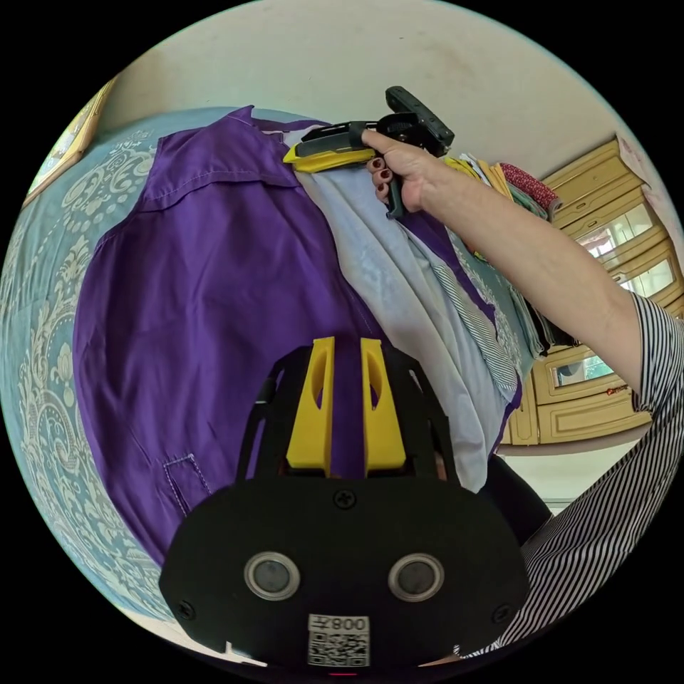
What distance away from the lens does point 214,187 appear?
0.14 m

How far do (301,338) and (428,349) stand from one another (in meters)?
0.14

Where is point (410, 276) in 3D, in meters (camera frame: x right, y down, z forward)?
(0.080, -0.086, 0.227)

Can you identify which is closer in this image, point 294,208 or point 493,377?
point 294,208

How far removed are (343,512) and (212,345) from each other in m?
0.13

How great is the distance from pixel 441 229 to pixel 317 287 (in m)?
0.32

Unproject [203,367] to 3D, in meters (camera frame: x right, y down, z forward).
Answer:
(-0.099, 0.015, 0.119)

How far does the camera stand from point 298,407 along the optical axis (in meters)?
0.08

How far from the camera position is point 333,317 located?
176mm

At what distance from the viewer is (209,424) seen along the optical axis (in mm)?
113

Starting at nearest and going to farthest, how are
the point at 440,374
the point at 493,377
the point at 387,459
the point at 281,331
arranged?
1. the point at 387,459
2. the point at 281,331
3. the point at 440,374
4. the point at 493,377

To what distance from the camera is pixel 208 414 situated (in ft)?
0.37

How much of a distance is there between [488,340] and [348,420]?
0.958 ft

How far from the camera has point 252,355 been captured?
5.36 inches

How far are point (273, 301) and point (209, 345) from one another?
6.0cm

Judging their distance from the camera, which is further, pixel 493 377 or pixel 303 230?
pixel 493 377

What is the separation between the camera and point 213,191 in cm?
13.8

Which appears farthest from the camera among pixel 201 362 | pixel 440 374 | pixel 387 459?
pixel 440 374

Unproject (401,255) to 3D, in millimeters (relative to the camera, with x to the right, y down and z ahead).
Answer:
(71, -113, 228)

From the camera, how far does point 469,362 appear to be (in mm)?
276

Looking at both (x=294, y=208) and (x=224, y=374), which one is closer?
(x=224, y=374)

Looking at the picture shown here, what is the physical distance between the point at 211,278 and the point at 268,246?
57 millimetres

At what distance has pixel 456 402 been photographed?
206mm
